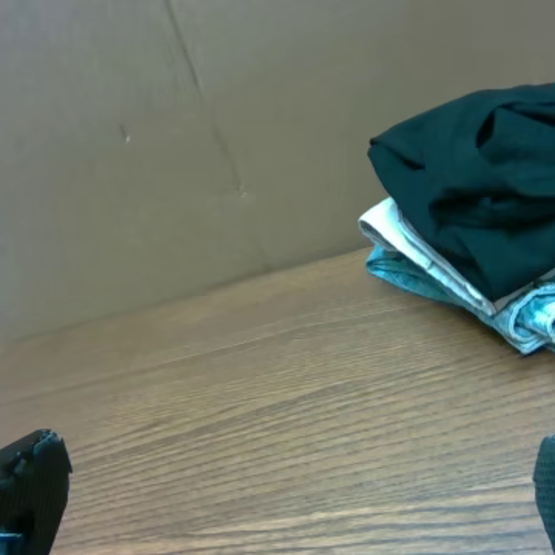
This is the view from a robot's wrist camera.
Q1. Determine if the black garment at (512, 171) is positioned left of the end effector. (Y/N)
A1. N

Q2. What's the along-axis gap between the gripper tips and the black garment? (Unit: metres)
A2. around 0.261 meters

